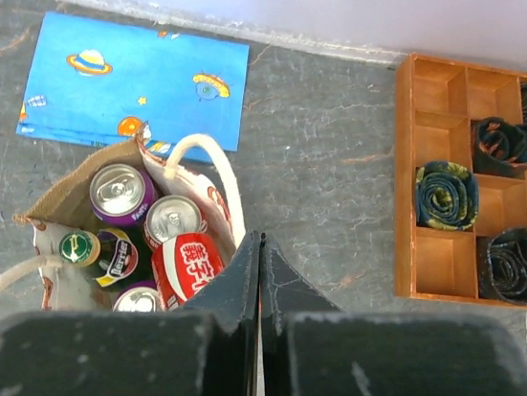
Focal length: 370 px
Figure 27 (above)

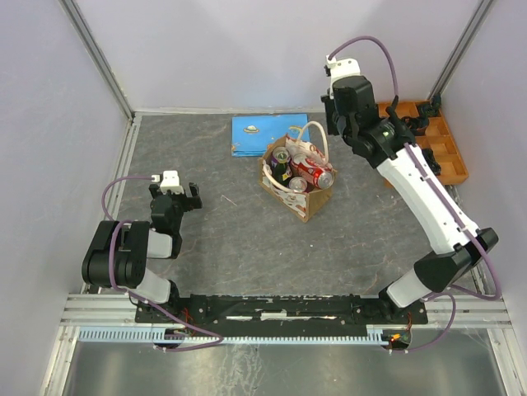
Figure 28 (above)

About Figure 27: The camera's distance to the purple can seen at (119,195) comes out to 37.3 centimetres.
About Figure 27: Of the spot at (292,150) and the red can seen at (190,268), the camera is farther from the spot at (292,150).
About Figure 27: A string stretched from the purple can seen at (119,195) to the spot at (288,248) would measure 22.8 centimetres.
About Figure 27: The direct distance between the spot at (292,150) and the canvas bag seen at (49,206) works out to 31.3 centimetres.
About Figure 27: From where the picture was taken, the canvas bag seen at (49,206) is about 34.0 centimetres away.
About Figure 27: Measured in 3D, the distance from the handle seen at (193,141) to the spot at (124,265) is 13.8 centimetres.
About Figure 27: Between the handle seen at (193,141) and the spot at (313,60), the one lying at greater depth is the spot at (313,60).
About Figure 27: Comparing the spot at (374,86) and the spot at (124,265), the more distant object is the spot at (374,86).
